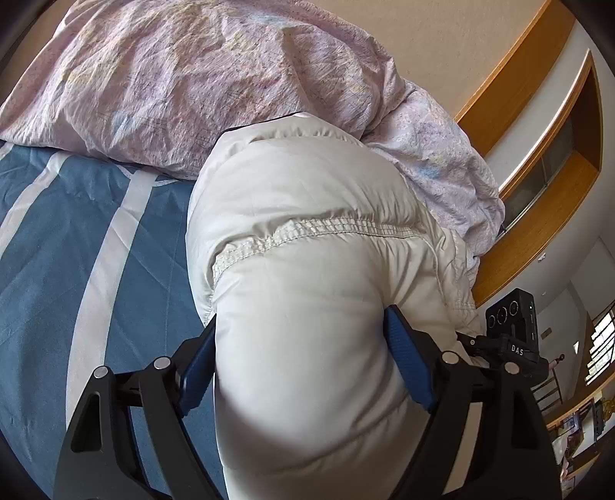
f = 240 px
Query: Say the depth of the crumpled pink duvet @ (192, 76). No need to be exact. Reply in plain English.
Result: The crumpled pink duvet @ (192, 76) has a depth from the camera of 17 cm.
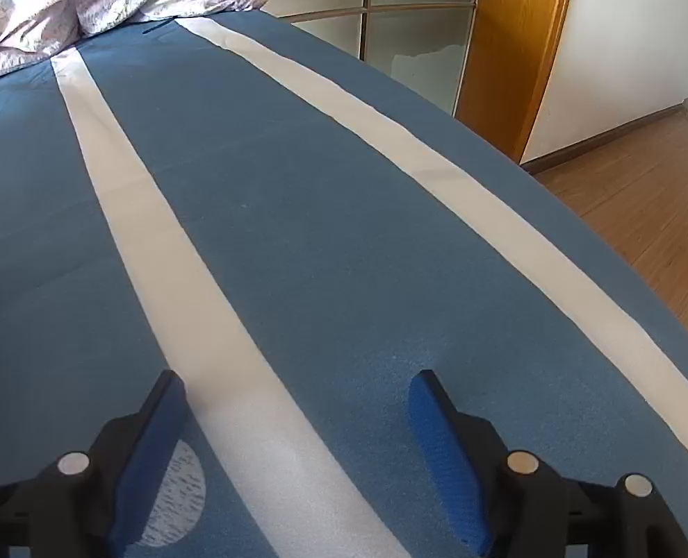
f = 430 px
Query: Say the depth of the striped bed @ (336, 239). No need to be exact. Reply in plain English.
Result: The striped bed @ (336, 239) has a depth from the camera of 17 cm.
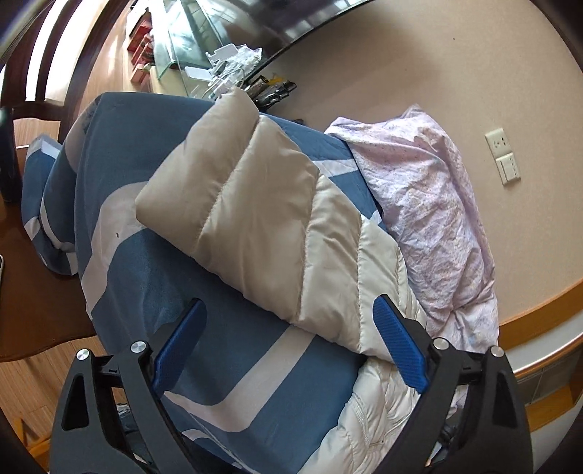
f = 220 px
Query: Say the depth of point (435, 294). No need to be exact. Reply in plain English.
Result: Point (435, 294) has a depth from the camera of 50 cm.
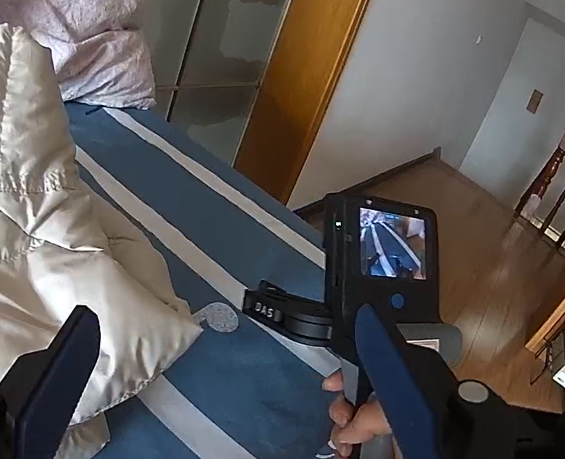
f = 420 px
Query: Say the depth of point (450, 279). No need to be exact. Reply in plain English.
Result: Point (450, 279) has a depth from the camera of 234 cm.
